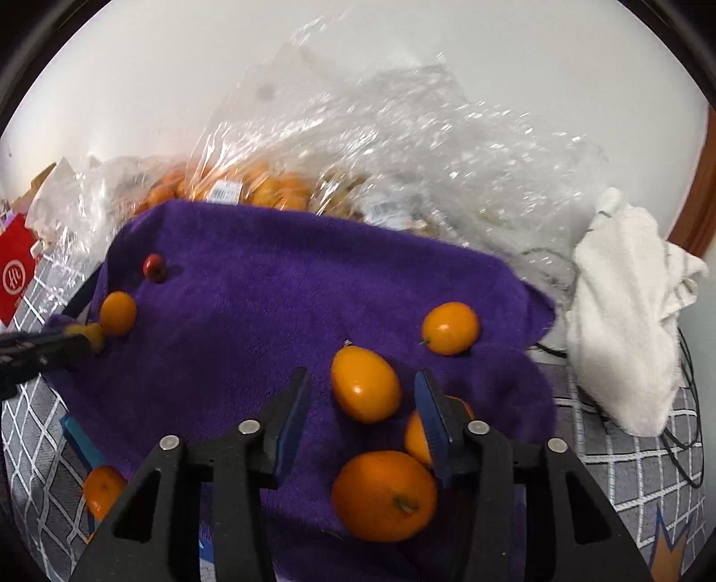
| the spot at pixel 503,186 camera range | 230 millimetres. |
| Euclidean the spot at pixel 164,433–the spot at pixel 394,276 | 184 millimetres. |
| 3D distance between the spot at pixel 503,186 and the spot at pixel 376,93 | 160 millimetres. |
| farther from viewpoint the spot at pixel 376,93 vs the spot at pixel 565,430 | The spot at pixel 376,93. |
